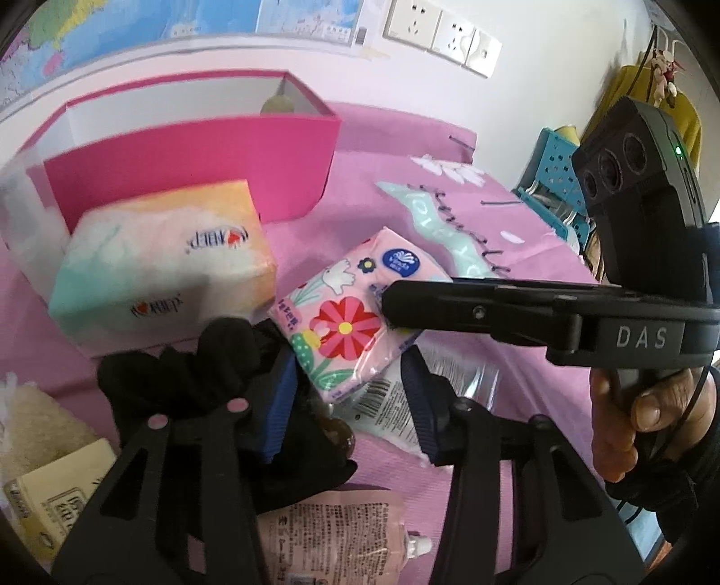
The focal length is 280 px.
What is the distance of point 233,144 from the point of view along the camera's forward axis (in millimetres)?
149

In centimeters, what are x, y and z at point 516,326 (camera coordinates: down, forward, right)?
(1.3, 7.3, 5.1)

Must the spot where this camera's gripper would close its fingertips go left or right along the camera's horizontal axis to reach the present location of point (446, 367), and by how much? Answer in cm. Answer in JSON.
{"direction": "right", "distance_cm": 5.9}

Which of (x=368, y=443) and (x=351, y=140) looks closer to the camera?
(x=368, y=443)

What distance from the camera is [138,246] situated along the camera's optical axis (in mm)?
105

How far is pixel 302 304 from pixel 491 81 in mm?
579

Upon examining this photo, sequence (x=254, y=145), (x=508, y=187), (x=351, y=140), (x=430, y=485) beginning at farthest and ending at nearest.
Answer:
(x=508, y=187)
(x=351, y=140)
(x=254, y=145)
(x=430, y=485)

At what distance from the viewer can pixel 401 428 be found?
0.127 metres

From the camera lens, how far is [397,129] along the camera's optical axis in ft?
1.292

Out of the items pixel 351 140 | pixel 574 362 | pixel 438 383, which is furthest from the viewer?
pixel 351 140

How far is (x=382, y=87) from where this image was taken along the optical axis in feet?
1.139

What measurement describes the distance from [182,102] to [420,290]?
0.323 meters

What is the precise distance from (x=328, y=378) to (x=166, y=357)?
0.070 m

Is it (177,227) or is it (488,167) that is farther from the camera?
(488,167)

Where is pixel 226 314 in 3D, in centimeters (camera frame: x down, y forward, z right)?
(1.6, 13.3, -6.4)

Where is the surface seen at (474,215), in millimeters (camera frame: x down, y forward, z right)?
(-84, 309, 152)

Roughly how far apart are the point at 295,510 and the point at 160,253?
13.0 centimetres

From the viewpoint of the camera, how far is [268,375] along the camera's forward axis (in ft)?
0.311

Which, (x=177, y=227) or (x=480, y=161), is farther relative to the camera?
(x=480, y=161)

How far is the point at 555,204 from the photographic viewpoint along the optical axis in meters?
0.637

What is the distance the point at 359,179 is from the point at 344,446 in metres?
0.266

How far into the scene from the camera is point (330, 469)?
8.9 cm

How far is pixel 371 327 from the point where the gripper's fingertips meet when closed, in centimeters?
2.5

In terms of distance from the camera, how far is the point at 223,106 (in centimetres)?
25.2

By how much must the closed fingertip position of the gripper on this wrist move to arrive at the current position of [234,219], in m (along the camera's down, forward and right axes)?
(-0.069, 0.003, -0.060)

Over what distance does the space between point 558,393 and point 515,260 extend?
0.513 feet

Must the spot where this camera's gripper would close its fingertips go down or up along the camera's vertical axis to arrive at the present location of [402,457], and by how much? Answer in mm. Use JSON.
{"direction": "down", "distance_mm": 57}
